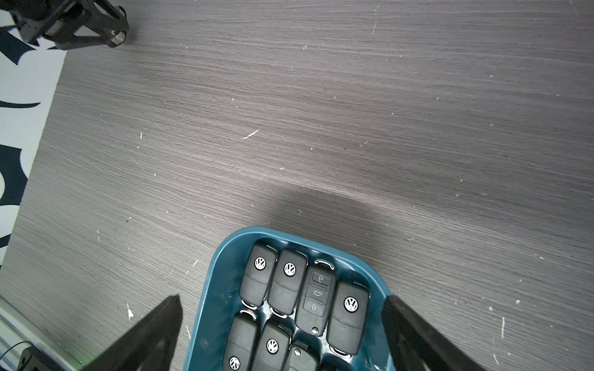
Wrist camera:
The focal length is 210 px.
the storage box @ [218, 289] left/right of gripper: left
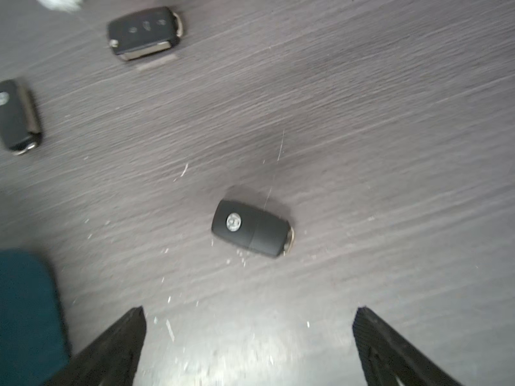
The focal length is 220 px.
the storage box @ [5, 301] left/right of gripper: left
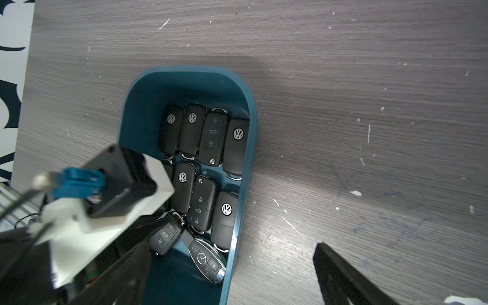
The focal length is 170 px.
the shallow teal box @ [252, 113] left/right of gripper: right
